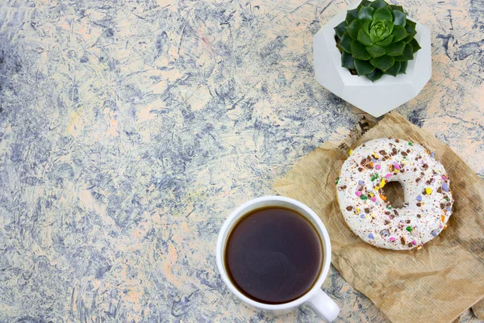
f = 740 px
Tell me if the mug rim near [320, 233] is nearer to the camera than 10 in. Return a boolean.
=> False
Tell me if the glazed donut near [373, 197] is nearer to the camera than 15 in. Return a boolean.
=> False
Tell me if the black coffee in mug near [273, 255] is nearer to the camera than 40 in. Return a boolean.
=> True
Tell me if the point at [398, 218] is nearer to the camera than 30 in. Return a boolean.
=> True
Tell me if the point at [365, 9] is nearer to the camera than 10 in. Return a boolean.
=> False
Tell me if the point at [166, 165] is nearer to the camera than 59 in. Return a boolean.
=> True
